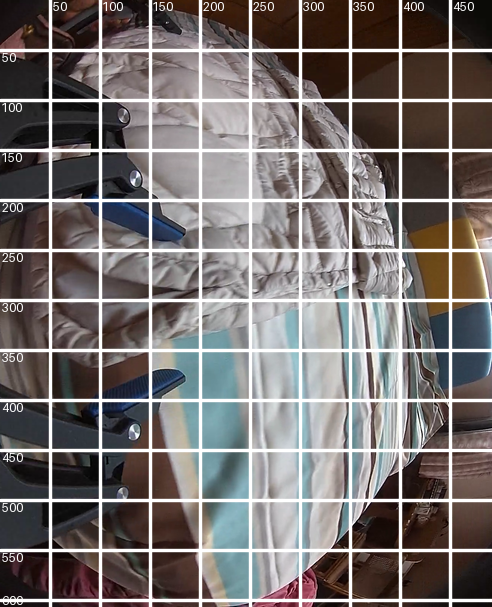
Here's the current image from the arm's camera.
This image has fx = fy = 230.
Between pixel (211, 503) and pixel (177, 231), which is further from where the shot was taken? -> pixel (211, 503)
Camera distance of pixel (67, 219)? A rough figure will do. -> 9 cm
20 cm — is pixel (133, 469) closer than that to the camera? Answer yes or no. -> yes
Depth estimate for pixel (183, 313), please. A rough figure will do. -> 12 cm
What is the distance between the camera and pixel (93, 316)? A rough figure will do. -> 10 cm
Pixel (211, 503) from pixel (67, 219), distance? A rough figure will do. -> 21 cm
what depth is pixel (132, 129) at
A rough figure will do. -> 11 cm
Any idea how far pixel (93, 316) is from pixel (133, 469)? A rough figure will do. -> 10 cm
